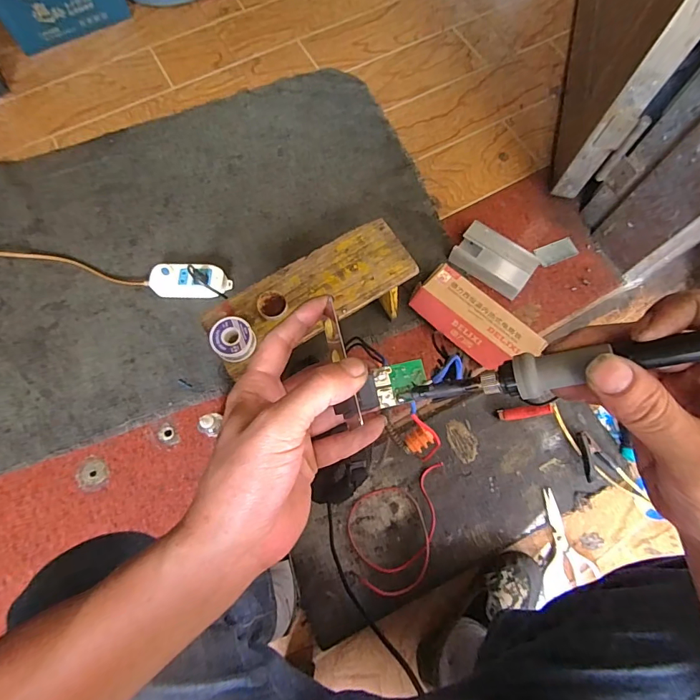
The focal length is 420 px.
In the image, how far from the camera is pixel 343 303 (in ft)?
1.930

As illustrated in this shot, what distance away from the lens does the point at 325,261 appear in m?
0.609

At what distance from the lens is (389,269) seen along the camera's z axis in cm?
60.9

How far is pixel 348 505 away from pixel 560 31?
119.7cm

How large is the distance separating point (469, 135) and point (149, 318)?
2.539 feet

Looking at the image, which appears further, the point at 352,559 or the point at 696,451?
the point at 352,559

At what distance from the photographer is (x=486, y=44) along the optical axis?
1.008 meters

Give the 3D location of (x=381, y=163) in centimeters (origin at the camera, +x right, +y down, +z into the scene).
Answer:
(6.7, -39.9, 89.2)

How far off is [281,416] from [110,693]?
0.552 ft

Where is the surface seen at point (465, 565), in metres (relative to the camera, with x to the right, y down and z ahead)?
(0.200, 0.374, 0.721)

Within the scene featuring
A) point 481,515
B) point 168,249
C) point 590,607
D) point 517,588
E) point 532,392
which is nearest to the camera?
point 532,392

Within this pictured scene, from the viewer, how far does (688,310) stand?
184 millimetres

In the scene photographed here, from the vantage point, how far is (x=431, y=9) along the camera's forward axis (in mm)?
1048

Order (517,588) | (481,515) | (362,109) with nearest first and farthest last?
(517,588)
(481,515)
(362,109)

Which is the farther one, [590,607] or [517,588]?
[517,588]

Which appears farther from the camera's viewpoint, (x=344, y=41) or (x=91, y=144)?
(x=344, y=41)

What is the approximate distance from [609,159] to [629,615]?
70.8 cm

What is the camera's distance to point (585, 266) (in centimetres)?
81.9

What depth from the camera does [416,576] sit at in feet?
2.328

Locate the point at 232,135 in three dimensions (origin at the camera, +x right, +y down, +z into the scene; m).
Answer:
(-0.257, -0.467, 0.908)

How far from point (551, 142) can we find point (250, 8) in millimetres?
804

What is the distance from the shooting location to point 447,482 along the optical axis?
0.756 metres

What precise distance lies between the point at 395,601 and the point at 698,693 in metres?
0.461
